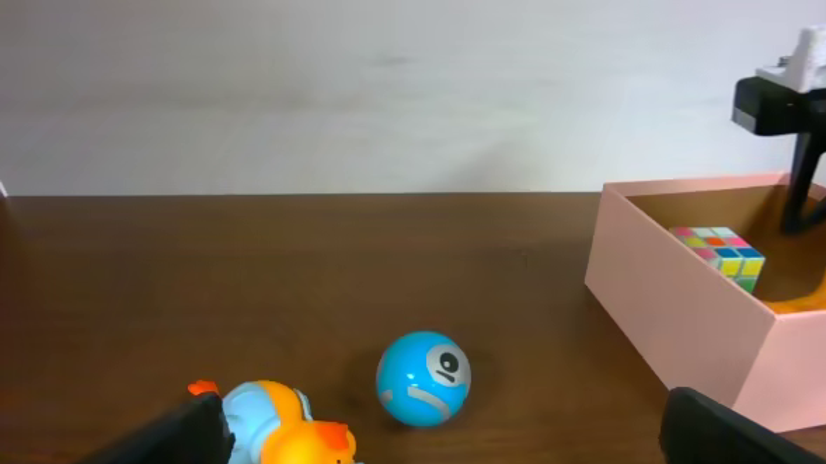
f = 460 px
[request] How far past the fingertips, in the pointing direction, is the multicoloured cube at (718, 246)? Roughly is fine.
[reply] Approx. 27 centimetres
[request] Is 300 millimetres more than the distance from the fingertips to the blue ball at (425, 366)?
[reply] Yes
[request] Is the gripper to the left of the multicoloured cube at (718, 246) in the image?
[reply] Yes
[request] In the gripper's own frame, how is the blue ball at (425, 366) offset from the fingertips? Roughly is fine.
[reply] Left 1 centimetre / down 10 centimetres / forward 14 centimetres
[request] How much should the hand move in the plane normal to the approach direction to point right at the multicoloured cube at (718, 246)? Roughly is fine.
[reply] Right 23 centimetres / down 9 centimetres
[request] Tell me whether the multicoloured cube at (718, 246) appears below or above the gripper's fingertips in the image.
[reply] Above
